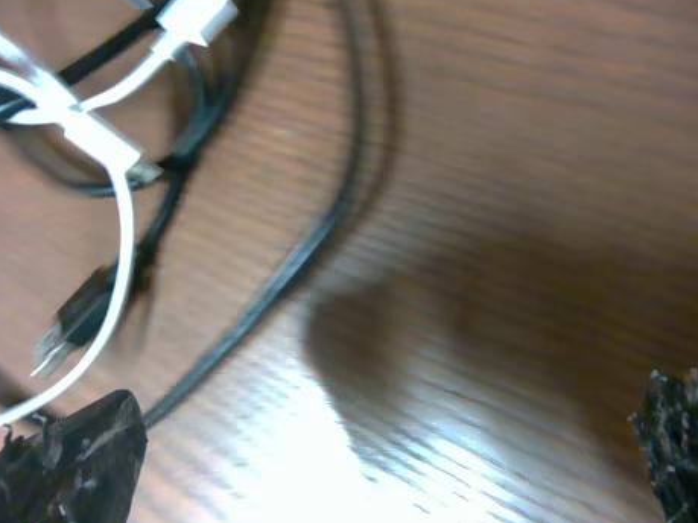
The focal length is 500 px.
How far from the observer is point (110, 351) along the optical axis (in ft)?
0.522

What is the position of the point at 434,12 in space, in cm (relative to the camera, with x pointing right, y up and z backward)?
(2.1, 6.2, -12.1)

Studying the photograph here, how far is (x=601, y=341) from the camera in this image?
0.105 m

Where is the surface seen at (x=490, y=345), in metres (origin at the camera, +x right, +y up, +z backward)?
(0.033, -0.020, -0.114)

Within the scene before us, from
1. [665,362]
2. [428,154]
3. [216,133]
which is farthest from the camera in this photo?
[216,133]

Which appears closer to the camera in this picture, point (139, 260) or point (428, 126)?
point (428, 126)

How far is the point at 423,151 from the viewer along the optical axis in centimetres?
12.2

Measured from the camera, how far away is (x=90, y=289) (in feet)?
0.531

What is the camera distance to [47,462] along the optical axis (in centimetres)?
7.3

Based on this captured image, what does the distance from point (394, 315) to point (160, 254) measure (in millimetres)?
76

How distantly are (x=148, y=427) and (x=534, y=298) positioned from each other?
11.9 centimetres

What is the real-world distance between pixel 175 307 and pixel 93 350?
35 millimetres

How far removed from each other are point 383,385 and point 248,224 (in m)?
0.058

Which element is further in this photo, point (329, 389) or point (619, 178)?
point (329, 389)

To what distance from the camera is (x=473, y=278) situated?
11.6cm

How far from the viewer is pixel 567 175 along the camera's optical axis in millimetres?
109

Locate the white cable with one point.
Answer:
(96, 129)

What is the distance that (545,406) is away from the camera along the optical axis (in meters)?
0.109
